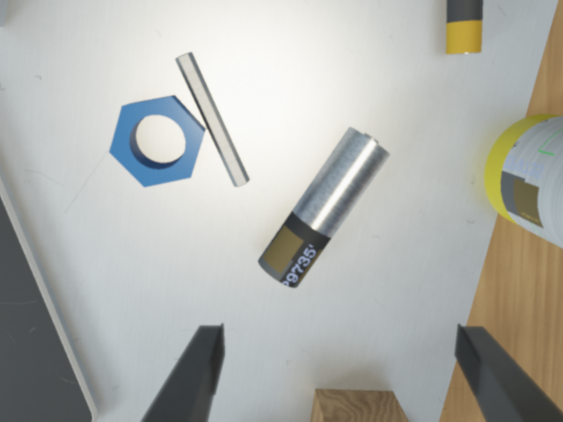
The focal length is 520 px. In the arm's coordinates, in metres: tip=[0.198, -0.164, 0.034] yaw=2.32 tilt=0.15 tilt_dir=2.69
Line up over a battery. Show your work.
Battery: pixel (323, 207)
Where the gripper would land: (296, 237)
Gap right in the image ≈ 0.011 m
Gap up in the image ≈ 0.012 m
Image right, in the arm's axes = (cos(yaw), sin(yaw)) = (cos(2.32), sin(2.32)) = (-0.681, 0.732)
Image up, in the arm's axes = (-sin(yaw), cos(yaw)) = (-0.732, -0.681)
Move = gap right · image right + gap up · image up = 0.011 · (-0.681, 0.732) + 0.012 · (-0.732, -0.681) = (-0.016, 0.000) m
Goal = tip + move = (0.198, -0.164) + (-0.016, 0.000) = (0.182, -0.164) m
Distance to move = √((-0.016)² + 0.000²) = 0.016 m
Lined up before the move (within 0.02 m)? 0.016 < 0.02, so yes
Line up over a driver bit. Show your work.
Driver bit: pixel (212, 119)
Where the gripper would land: (296, 237)
Gap right in the image ≈ -0.033 m
Gap up in the image ≈ 0.047 m
Image right, in the arm's axes = (cos(yaw), sin(yaw)) = (cos(2.32), sin(2.32)) = (-0.681, 0.732)
Image up, in the arm's axes = (-sin(yaw), cos(yaw)) = (-0.732, -0.681)
Move = gap right · image right + gap up · image up = -0.033 · (-0.681, 0.732) + 0.047 · (-0.732, -0.681) = (-0.012, -0.056) m
Goal = tip + move = (0.198, -0.164) + (-0.012, -0.056) = (0.186, -0.220) m
Distance to move = √((-0.012)² + (-0.056)²) = 0.057 m
Lined up before the move (within 0.02 m)? 0.057 ≥ 0.02, so no
